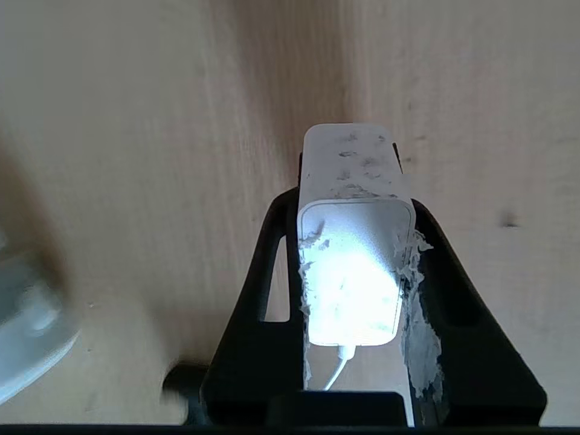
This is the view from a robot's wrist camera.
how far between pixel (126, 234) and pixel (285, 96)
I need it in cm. 10.0 cm
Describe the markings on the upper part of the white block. Dark smudges and scuffs
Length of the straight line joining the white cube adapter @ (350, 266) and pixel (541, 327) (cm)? 13.1 cm
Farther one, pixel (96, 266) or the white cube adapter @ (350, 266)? pixel (96, 266)
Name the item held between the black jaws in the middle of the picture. A white power adapter
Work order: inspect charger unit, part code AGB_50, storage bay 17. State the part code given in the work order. AGB_50
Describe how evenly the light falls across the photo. The light is uneven, with a bright glare near the center and dimmer surroundings.
